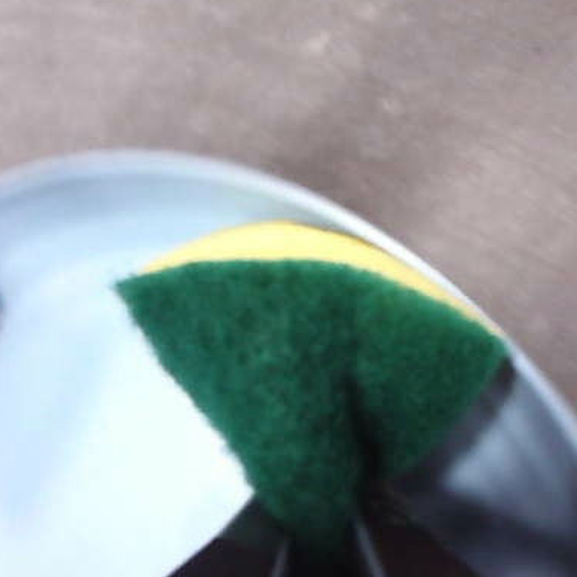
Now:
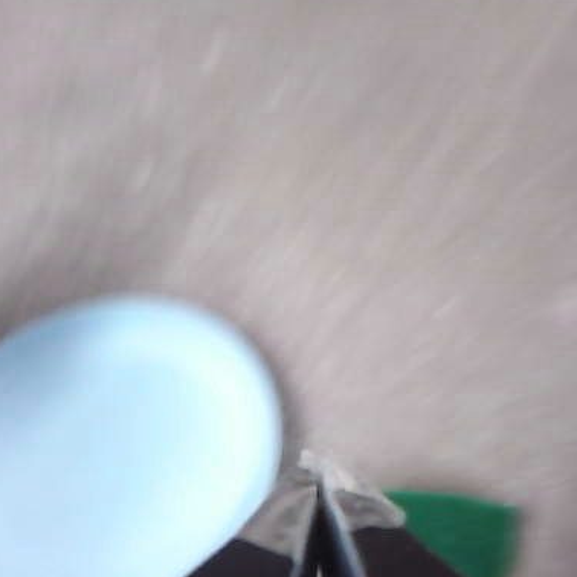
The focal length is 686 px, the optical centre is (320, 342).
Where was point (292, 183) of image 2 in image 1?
[524, 79]
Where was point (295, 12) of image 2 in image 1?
out of view
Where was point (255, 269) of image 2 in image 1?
[471, 193]
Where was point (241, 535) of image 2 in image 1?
on the gripper
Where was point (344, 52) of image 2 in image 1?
out of view
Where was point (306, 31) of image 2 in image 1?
out of view
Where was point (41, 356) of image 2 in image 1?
hidden
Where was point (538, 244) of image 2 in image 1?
out of view
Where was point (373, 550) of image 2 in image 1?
on the gripper
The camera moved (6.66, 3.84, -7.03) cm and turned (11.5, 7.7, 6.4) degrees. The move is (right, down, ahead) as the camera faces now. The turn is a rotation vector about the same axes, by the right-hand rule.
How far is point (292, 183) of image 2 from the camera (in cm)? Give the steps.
Match in image 1: (524, 79)
Lens distortion: small
Corrected for the turn = (524, 79) rotated by (-11.5, -7.7, -6.4) degrees = (398, 218)
Disparity in x = 398 - 292 = 106 px
Pixels from centre = 398 - 320 = 78 px
Depth = (focal length * move right - pixels from centre * move ahead) / disparity = (686 * 6.66 - 78 * (-7.03)) / 106 = (4568.76 - (-548.34)) / 106 = 5117.1 / 106 = 48.3 cm
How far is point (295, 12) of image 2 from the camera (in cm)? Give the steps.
Match in image 1: out of view, so can't triangulate
Depth ~ 59.8 cm
